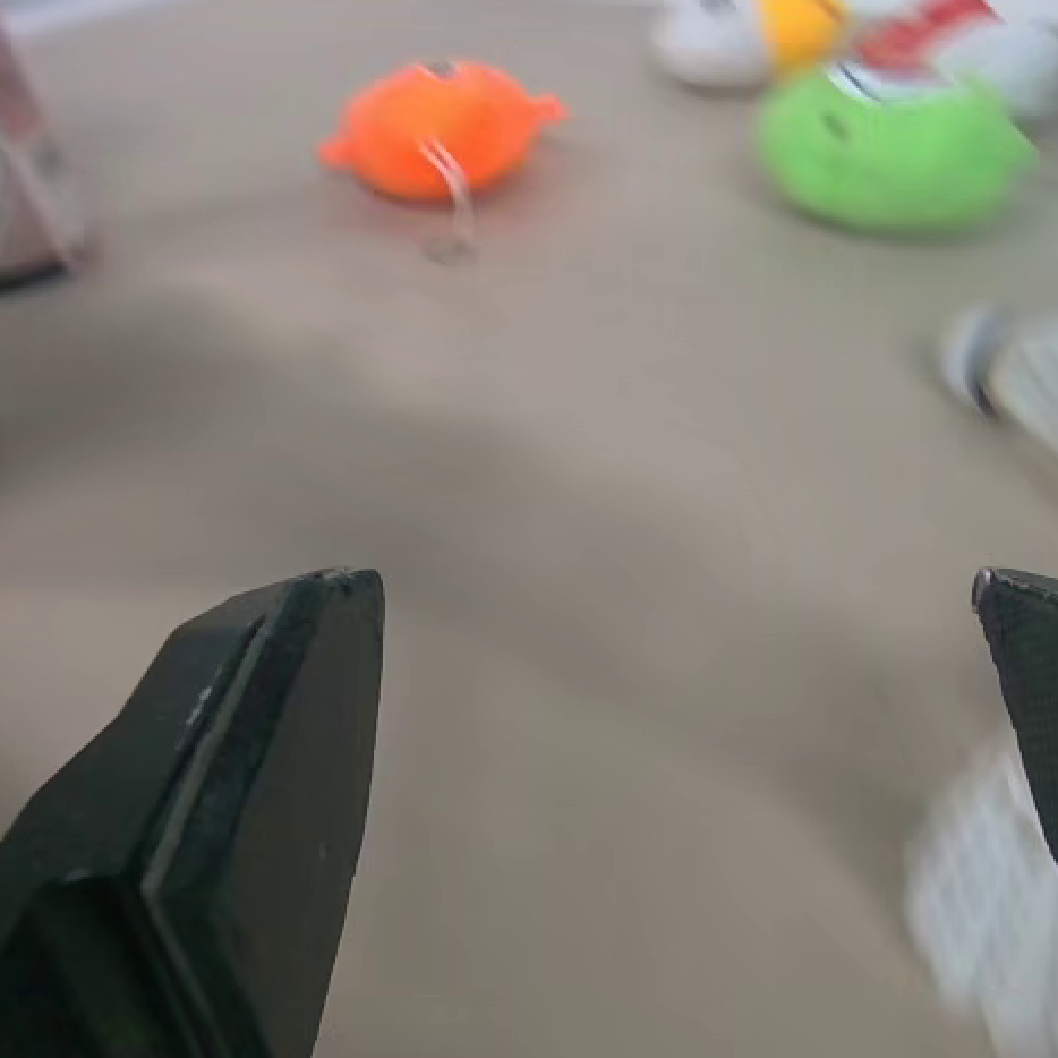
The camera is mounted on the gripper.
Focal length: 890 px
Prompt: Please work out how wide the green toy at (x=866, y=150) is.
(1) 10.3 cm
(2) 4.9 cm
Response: 2

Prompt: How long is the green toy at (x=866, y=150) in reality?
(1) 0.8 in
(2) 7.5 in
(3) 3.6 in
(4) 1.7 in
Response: 3

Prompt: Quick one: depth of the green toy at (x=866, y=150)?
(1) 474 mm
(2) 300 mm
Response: 2

